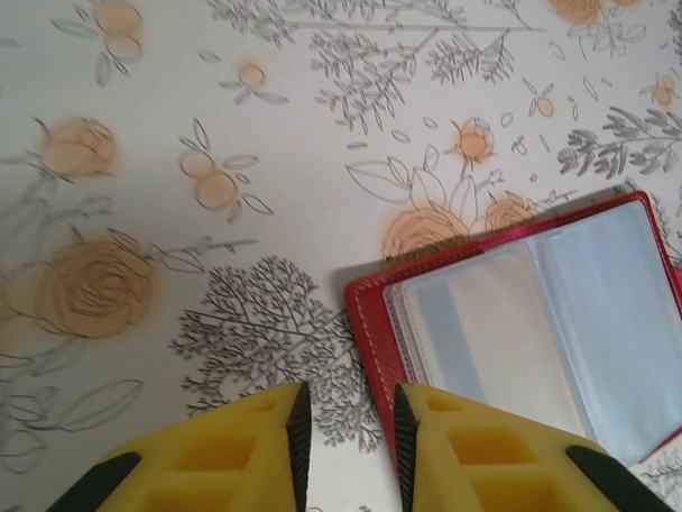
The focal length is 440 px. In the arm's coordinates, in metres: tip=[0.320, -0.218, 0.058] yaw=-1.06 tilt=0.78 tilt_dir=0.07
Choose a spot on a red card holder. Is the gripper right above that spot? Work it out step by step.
Red card holder: at (369, 316)
Going straight down, the gripper lands at: (297, 388)
Offset right in the image ≈ 0.020 m
Offset up in the image ≈ 0.022 m
Image right, in the arm's axes = (cos(yaw), sin(yaw)) = (cos(-1.06), sin(-1.06)) = (0.489, -0.872)
Image up, in the arm's axes = (-sin(yaw), cos(yaw)) = (0.872, 0.489)
Move = offset right × image right + offset up × image up = 0.020 × (0.489, -0.872) + 0.022 × (0.872, 0.489) = (0.029, -0.007) m
Goal = tip + move = (0.320, -0.218) + (0.029, -0.007) = (0.349, -0.225) m
Length of the move = √(0.029² + (-0.007)²) = 0.030 m
Lined up (within 0.02 m)? 0.030 ≥ 0.02, so no
